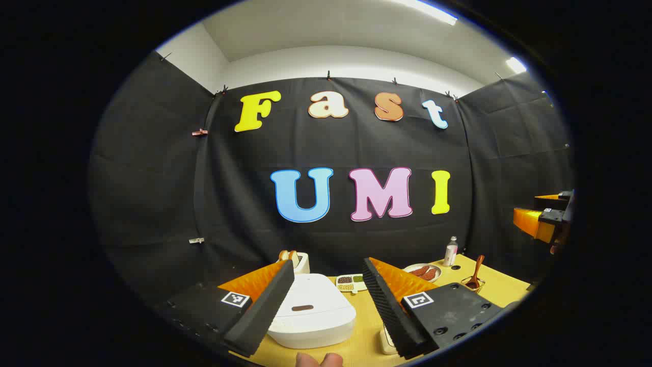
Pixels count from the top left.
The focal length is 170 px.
Give an estimate of the distance between point x=340, y=211 and point x=353, y=80.
(a) 36.7 centimetres
(b) 59.1 centimetres
(c) 95.2 centimetres
c

Distance of point x=336, y=265 from the lens?
(a) 111.9 centimetres
(b) 158.2 centimetres
(c) 79.1 centimetres
(d) 223.6 centimetres
c

What's the 3D distance point x=336, y=265 to point x=227, y=130?
(a) 25.8 centimetres
(b) 53.4 centimetres
(c) 110.4 centimetres
(d) 12.5 centimetres
c

What's the distance to point x=353, y=80 from the camera position?
(a) 138.1 centimetres
(b) 32.6 centimetres
(c) 52.7 centimetres
(d) 85.3 centimetres
d

Point x=199, y=121 from point x=399, y=227, distance?
(a) 326.2 centimetres
(b) 216.5 centimetres
(c) 143.7 centimetres
c

